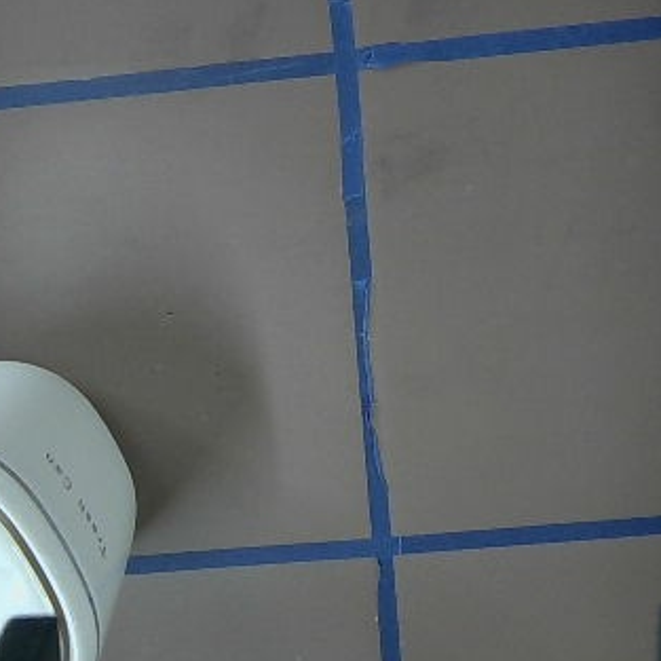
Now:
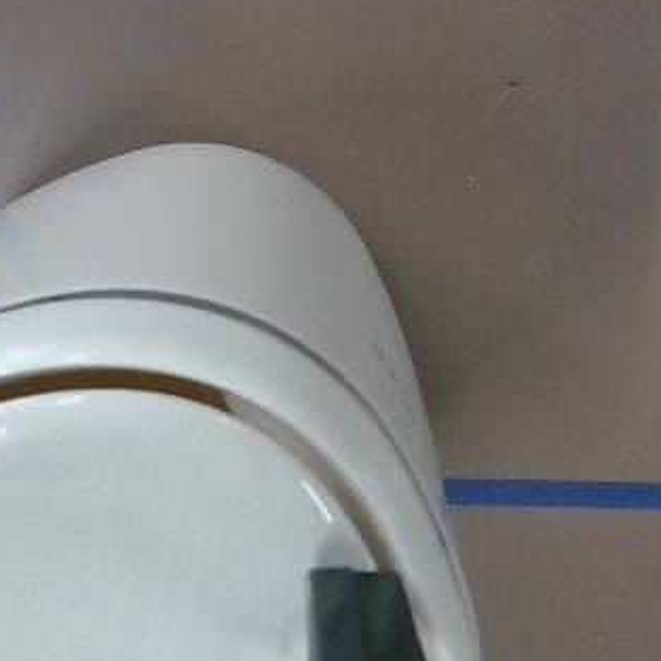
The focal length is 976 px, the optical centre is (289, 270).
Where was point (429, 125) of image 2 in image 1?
[129, 339]
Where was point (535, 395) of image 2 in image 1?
[220, 492]
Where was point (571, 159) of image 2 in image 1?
[210, 351]
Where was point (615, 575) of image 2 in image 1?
[296, 608]
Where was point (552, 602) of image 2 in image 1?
[261, 631]
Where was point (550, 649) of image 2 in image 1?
out of view
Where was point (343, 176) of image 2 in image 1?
[86, 371]
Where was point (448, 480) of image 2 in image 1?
[180, 552]
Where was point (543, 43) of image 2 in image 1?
[182, 290]
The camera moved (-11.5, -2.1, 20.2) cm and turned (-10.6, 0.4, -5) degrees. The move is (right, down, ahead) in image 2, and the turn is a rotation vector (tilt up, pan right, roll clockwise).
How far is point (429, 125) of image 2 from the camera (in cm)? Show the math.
In image 1: (129, 339)
Lens distortion: small
With the camera's turn undone = (129, 339) rotated by (10.6, -0.4, 5) degrees = (124, 143)
Disparity in x = 124 - 429 = -305 px
Pixels from centre = 124 - 289 = -165 px
Depth = (focal length * move right - pixels from centre * move ahead) / disparity = (976 * (-11.5) - (-165) * 20.2) / (-305) = (-11224 - (-3333)) / (-305) = -7891 / (-305) = 25.9 cm
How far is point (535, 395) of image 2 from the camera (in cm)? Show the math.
In image 1: (220, 492)
Lens distortion: small
With the camera's turn undone = (220, 492) rotated by (10.6, -0.4, 5) degrees = (204, 301)
Disparity in x = 204 - 535 = -331 px
Pixels from centre = 204 - 289 = -85 px
Depth = (focal length * move right - pixels from centre * move ahead) / disparity = (976 * (-11.5) - (-85) * 20.2) / (-331) = (-11224 - (-1717)) / (-331) = -9507 / (-331) = 28.7 cm
